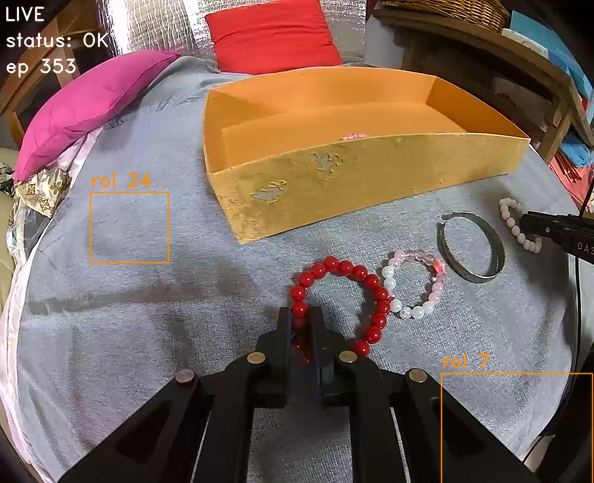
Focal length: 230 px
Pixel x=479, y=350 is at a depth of 100 millimeters.
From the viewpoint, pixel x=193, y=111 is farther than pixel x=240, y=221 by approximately 178 millimeters.
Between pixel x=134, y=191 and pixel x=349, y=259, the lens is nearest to pixel x=349, y=259.
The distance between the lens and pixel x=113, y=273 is 149 millimeters.
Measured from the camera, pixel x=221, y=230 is 165 millimeters away.
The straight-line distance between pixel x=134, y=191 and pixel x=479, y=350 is 346 millimeters.
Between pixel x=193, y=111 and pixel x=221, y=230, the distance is 300 millimeters.
